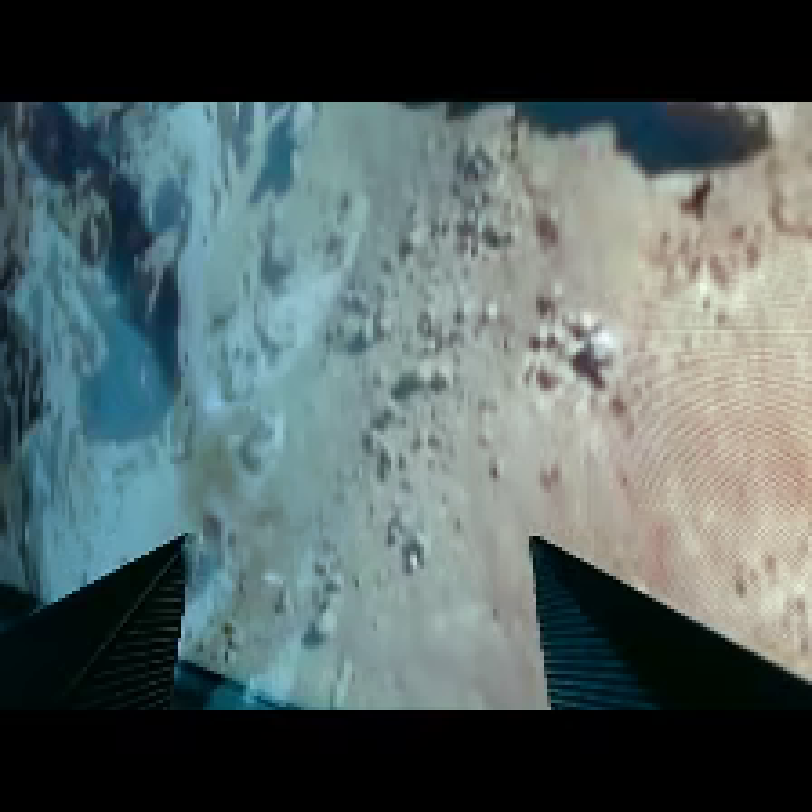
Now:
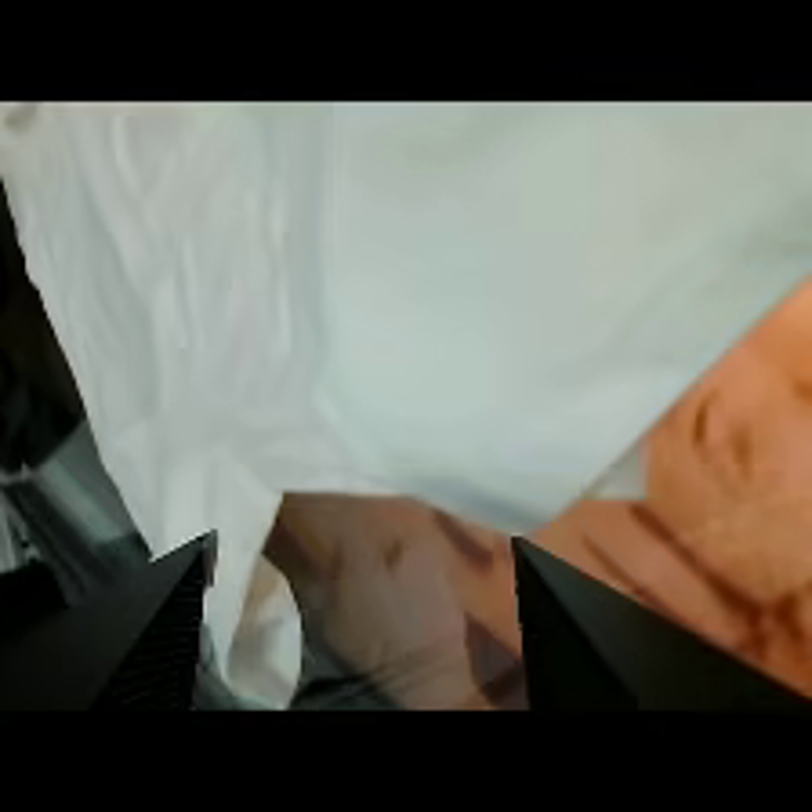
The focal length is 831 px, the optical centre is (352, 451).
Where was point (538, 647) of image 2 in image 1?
on the gripper
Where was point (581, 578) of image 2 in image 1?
on the gripper
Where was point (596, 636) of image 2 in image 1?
on the gripper
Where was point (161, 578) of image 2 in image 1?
on the gripper
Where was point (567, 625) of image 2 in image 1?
on the gripper
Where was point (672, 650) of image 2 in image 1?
on the gripper
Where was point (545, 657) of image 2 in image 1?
on the gripper
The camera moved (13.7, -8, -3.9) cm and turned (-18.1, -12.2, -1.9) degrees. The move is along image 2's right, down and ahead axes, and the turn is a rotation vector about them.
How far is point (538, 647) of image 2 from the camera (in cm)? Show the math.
Match in image 1: it moves with the camera, so can't triangulate
Estimated depth ≈ 17.3 cm
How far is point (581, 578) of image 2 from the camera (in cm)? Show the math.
Match in image 1: it moves with the camera, so can't triangulate
Estimated depth ≈ 16.5 cm
